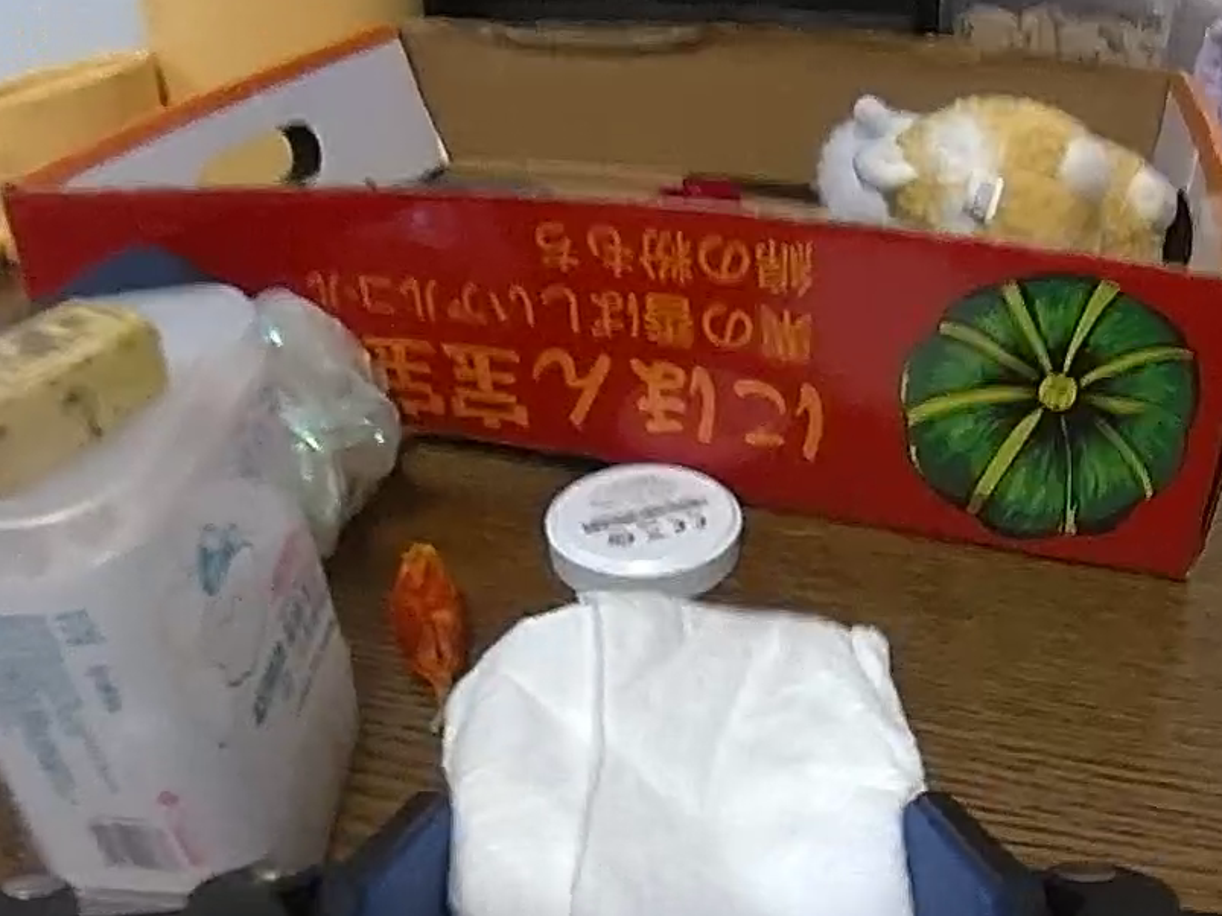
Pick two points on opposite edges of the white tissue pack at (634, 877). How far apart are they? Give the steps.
Physical size ≈ 4.8 cm
Opposite edges: (453, 888), (905, 863)
Size in the image = sqrt((905 - 453)^2 + (888 - 863)^2) = 453 px
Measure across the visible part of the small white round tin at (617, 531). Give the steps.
Physical size ≈ 4.1 cm
Opposite edges: (544, 531), (741, 531)
Size in the image = 741 - 544 = 197 px
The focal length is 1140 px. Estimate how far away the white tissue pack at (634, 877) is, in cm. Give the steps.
Distance from the camera = focal length * physical size / size in the image = 1140 * 4.8 / 453 = 12.1 cm
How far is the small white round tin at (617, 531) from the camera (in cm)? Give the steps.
Distance from the camera = focal length * physical size / size in the image = 1140 * 4.1 / 197 = 23.7 cm
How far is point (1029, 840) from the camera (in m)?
0.175
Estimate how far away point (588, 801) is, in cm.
12.0
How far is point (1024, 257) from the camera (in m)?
0.198
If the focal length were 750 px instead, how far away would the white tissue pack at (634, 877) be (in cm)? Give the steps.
Distance from the camera = focal length * physical size / size in the image = 750 * 4.8 / 453 = 7.9 cm
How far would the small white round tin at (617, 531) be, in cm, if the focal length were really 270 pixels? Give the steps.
Distance from the camera = focal length * physical size / size in the image = 270 * 4.1 / 197 = 5.6 cm
